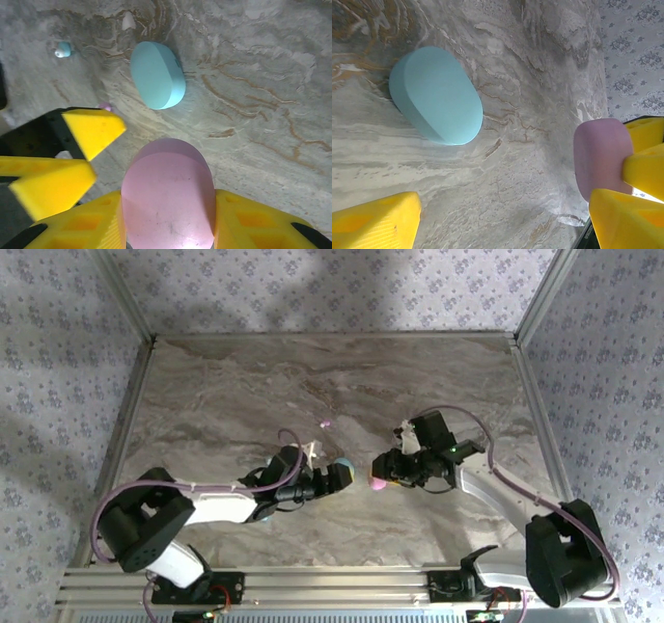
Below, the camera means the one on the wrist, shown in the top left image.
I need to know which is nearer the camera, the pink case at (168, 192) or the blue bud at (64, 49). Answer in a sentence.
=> Pretty sure it's the pink case.
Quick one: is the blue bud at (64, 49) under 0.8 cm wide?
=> no
